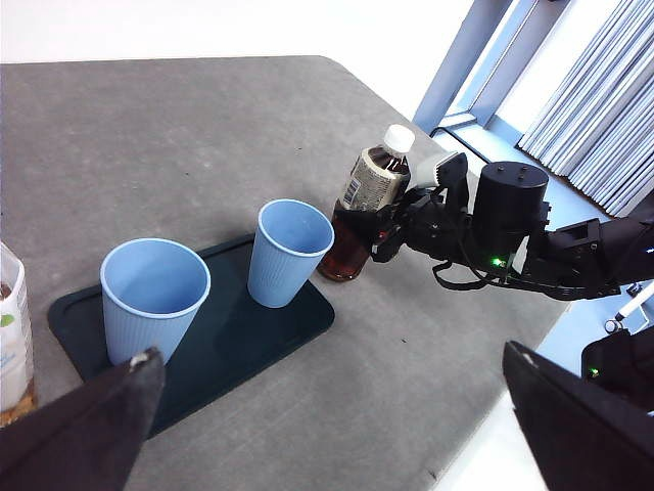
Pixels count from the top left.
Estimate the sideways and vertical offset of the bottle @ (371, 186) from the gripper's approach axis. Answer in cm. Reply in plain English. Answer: Move 4 centimeters to the right and 5 centimeters down.
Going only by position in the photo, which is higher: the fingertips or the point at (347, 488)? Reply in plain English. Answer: In the photo, the fingertips appear higher than the point at (347, 488).
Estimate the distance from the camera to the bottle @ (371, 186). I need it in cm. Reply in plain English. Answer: 53 centimeters from the camera.
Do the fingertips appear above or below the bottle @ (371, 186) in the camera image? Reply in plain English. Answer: The fingertips appear below the bottle @ (371, 186) in the camera image.
